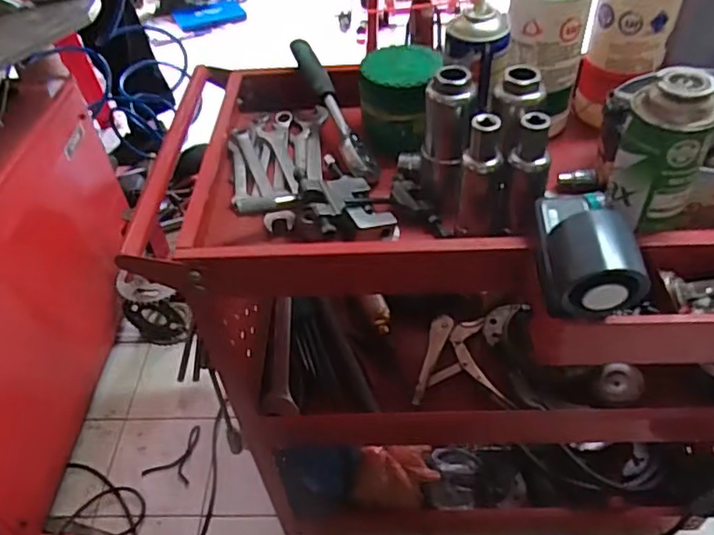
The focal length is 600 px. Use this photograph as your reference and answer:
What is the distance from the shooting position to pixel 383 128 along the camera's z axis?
0.72m

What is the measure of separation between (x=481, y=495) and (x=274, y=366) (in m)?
0.44

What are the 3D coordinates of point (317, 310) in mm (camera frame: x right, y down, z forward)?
(-60, 65, 915)

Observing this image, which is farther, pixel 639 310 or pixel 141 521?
pixel 141 521

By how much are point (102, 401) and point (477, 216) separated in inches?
41.43

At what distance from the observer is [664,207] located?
0.51 meters

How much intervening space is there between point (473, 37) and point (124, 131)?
5.818 ft

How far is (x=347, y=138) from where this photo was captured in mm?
690

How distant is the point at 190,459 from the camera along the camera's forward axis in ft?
3.94

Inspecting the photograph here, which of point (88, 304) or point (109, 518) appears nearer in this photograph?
point (109, 518)

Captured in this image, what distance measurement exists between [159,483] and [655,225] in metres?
1.02

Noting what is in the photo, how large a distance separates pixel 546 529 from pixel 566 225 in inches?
28.81

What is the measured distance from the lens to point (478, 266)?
909 millimetres

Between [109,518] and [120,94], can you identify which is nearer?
[109,518]

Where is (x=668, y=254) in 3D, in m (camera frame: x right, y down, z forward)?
(0.272, -0.011, 0.524)

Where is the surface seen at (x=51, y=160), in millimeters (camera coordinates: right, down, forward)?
(-653, -228, 1281)

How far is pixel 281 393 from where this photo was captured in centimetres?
82.0

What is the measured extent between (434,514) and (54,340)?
0.82 metres

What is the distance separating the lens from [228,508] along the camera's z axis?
1.12 m

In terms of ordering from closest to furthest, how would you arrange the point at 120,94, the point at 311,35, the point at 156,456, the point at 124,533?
1. the point at 124,533
2. the point at 156,456
3. the point at 120,94
4. the point at 311,35

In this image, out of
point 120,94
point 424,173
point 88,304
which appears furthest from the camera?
point 120,94

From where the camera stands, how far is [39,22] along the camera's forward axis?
1.03 metres

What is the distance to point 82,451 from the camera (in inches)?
48.34
